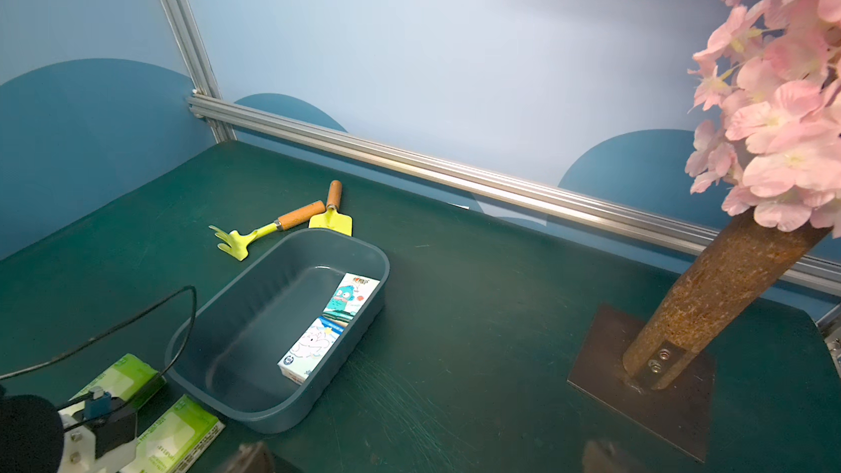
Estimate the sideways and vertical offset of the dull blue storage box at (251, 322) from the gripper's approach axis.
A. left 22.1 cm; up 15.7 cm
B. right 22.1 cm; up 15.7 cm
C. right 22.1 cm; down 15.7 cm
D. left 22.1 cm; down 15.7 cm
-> D. left 22.1 cm; down 15.7 cm
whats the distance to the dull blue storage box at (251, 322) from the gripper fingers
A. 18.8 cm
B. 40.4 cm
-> B. 40.4 cm
